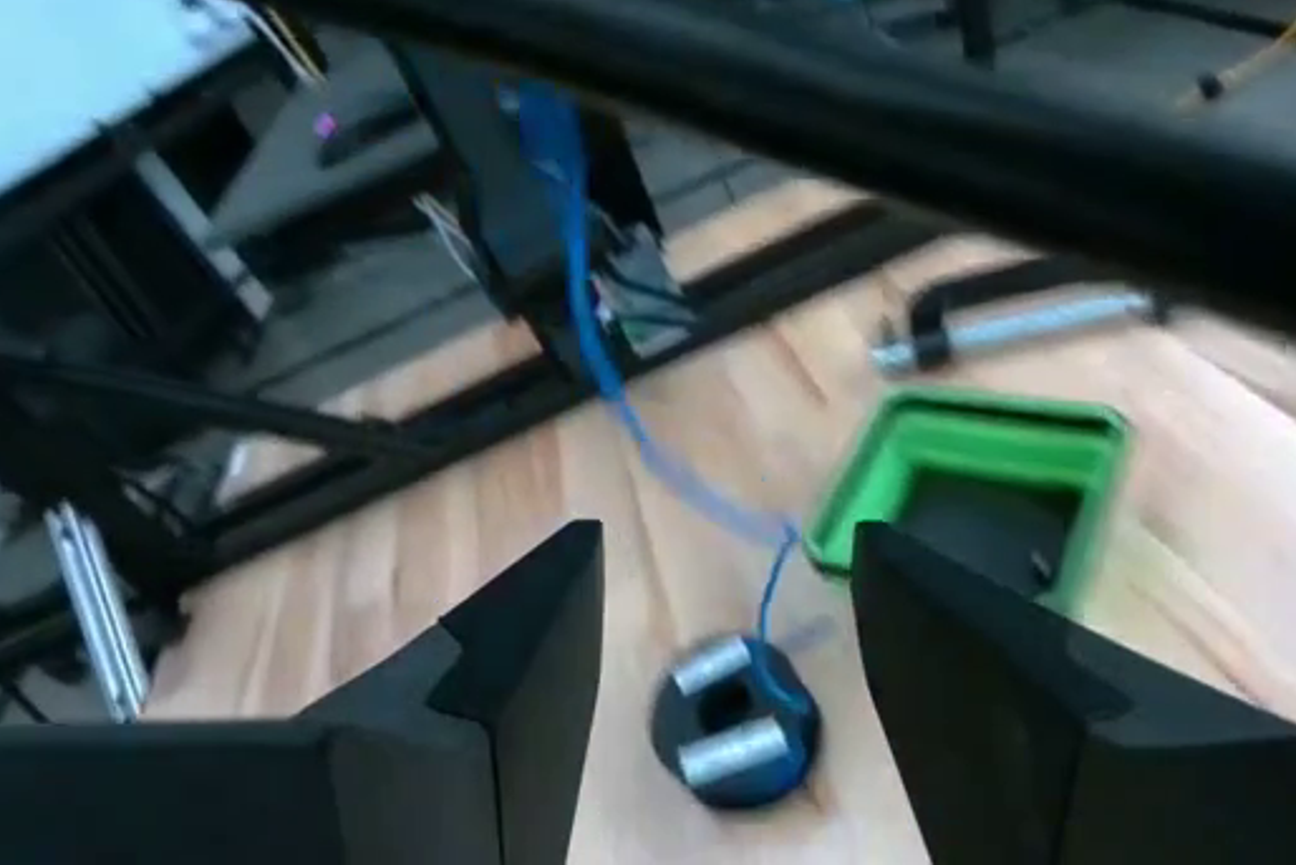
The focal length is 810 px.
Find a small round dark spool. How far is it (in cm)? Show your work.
Position in the image: (727, 704)
Edge pixels: (669, 769), (801, 681)
Size in the image = sqrt((801 - 669)**2 + (769 - 681)**2) = 159 px
Actual size ~ 6.9 cm
Depth = focal length * actual size / size in the image = 810 * 6.9 / 159 = 35.2 cm
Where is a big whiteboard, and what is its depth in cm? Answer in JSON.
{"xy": [3, 54], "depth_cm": 212.6}
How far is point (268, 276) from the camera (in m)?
3.113
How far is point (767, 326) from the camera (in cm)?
58.6
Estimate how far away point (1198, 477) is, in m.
0.370
